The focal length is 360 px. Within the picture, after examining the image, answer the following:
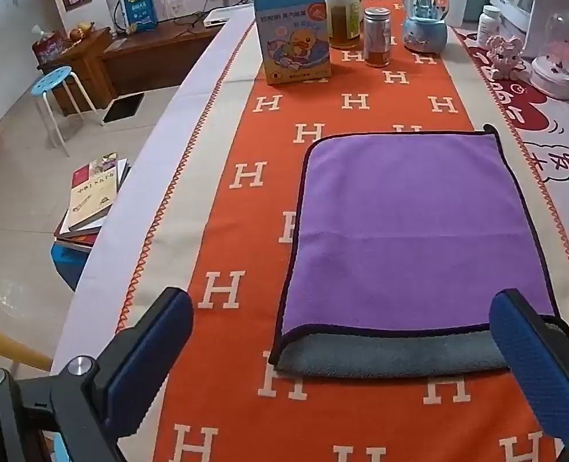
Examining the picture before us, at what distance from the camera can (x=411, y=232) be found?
1.254ft

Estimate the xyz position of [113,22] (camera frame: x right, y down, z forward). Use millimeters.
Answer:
(-1355, -1491, 2104)

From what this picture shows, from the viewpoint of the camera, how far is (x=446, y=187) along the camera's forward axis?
0.410 m

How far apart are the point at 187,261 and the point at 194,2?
234.2 centimetres

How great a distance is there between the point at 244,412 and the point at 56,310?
1.401m

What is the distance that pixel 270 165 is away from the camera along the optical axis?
0.491 metres

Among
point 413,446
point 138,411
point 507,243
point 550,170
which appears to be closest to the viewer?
point 138,411

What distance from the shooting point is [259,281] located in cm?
38.3

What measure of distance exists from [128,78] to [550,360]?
2644 mm

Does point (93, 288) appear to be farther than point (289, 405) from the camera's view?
Yes

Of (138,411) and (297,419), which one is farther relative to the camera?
(297,419)

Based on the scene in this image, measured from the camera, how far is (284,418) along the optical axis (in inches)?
11.49

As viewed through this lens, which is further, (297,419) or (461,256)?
(461,256)

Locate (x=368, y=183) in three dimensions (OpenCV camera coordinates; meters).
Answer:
(0.105, -0.059, 0.434)

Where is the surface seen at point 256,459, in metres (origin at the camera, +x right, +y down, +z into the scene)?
(-0.032, 0.206, 0.271)

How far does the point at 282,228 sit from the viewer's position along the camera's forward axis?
1.385ft

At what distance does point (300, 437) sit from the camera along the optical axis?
27.9cm

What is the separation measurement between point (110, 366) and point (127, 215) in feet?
1.459

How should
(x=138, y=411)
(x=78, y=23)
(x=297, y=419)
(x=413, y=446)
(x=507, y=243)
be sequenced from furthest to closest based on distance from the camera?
(x=78, y=23), (x=507, y=243), (x=297, y=419), (x=413, y=446), (x=138, y=411)

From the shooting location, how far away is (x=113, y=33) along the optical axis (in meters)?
2.154

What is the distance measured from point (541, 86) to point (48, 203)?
222.2 centimetres

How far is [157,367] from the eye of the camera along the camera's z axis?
89mm
